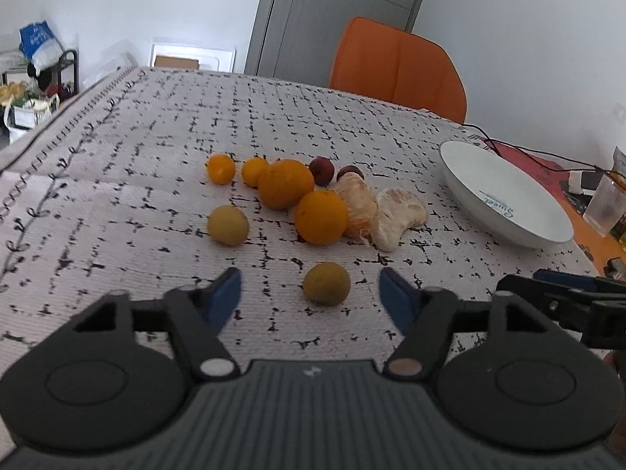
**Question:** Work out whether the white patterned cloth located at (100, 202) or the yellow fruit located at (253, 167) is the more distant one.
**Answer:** yellow fruit

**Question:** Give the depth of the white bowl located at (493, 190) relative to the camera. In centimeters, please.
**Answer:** 38.8

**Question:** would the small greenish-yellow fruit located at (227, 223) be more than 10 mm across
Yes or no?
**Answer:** yes

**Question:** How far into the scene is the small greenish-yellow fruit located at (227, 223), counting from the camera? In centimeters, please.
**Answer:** 19.8

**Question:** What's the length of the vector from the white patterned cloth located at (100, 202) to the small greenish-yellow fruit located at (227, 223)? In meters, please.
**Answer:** 0.102

